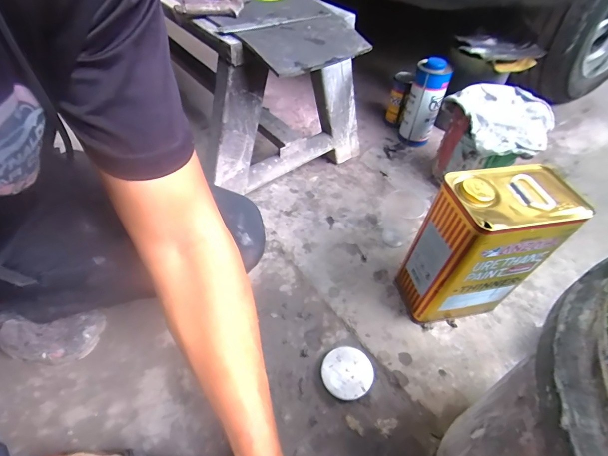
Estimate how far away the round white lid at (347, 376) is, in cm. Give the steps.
Opposite edges: (347, 346), (347, 400)
Actual size ~ 8.6 cm
Apparent size = 400 - 346 = 54 px
Focal length ~ 330 px
Depth = focal length * actual size / apparent size = 330 * 8.6 / 54 = 52.6 cm
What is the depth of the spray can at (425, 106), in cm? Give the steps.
Opposite edges: (439, 57), (407, 144)
Actual size ~ 24.2 cm
Apparent size = sqrt((439 - 407)**2 + (144 - 57)**2) = 93 px
Depth = focal length * actual size / apparent size = 330 * 24.2 / 93 = 85.9 cm
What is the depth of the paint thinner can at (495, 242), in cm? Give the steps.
Opposite edges: (408, 312), (557, 173)
Actual size ~ 32.2 cm
Apparent size = sqrt((557 - 408)**2 + (312 - 173)**2) = 204 px
Depth = focal length * actual size / apparent size = 330 * 32.2 / 204 = 52.1 cm
